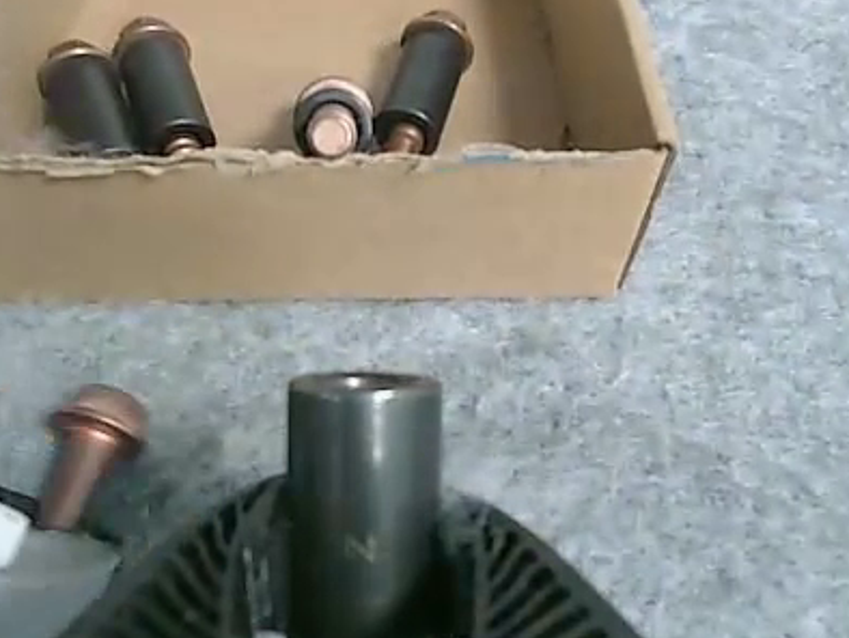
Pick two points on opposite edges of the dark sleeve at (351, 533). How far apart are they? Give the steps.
Actual size ~ 1.9 cm
Endpoints: (288, 534), (439, 532)
Size in the image = sqrt((439 - 288)**2 + (534 - 532)**2) = 151 px
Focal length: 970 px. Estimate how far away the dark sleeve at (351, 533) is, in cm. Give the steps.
Depth = focal length * actual size / size in the image = 970 * 1.9 / 151 = 12.2 cm
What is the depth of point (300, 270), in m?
0.230
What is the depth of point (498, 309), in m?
0.240
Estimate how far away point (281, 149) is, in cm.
26.7
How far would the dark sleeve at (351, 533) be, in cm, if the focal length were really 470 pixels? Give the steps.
Depth = focal length * actual size / size in the image = 470 * 1.9 / 151 = 5.9 cm
